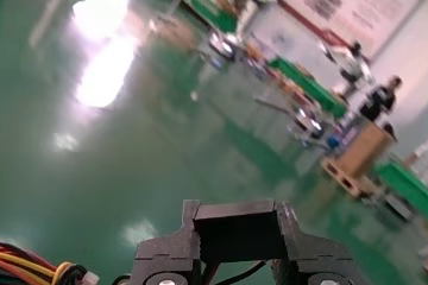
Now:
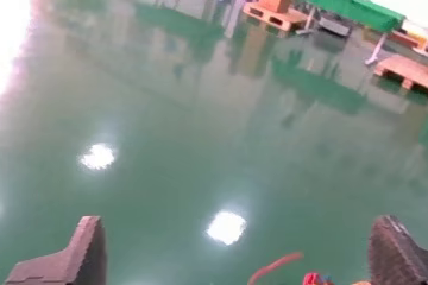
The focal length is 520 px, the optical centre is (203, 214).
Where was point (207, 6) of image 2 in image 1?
[289, 146]
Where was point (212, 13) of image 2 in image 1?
[291, 153]
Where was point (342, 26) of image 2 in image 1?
[407, 209]
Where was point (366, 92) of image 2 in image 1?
[410, 279]
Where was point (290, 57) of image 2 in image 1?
[349, 220]
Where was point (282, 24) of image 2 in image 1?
[351, 188]
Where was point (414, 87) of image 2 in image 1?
out of view
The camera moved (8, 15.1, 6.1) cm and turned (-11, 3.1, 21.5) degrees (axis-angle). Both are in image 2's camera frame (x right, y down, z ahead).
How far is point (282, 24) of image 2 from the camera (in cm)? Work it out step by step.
In image 1: (351, 188)
Lens distortion: small
Corrected for the turn = (351, 188) rotated by (11, -3.1, -21.5) degrees = (288, 40)
Parallax in y = 40 - 24 = 16 px
Pixels from centre = 40 - 214 = -174 px
Depth = (focal length * move down - pixels from centre * move ahead) / parallax = (520 * 15.1 - (-174) * 6.1) / 16 = (7852 - (-1061.4)) / 16 = 8913.4 / 16 = 557.1 cm
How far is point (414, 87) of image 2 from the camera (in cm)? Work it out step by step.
In image 1: out of view, so can't triangulate
Depth ~ 520.4 cm
